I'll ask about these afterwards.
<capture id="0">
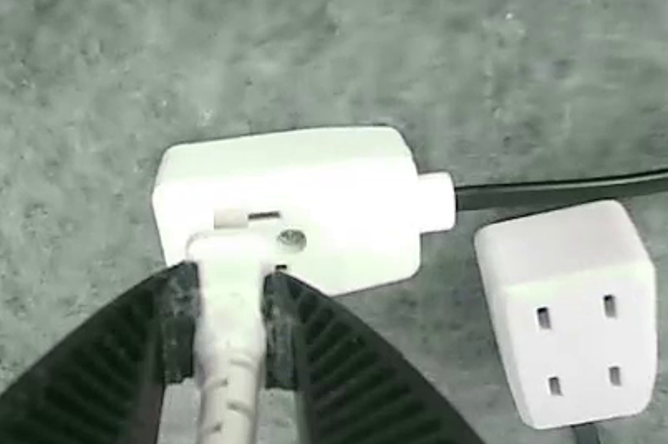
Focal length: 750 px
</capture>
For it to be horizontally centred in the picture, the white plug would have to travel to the left.
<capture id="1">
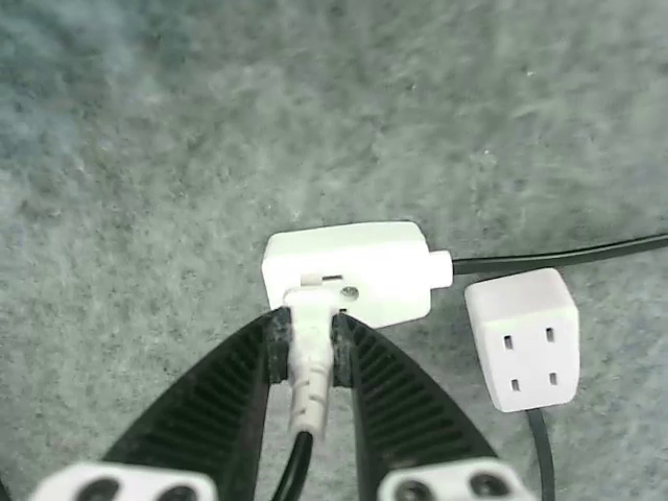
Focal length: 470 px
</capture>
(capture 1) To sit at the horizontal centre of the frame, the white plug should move left.
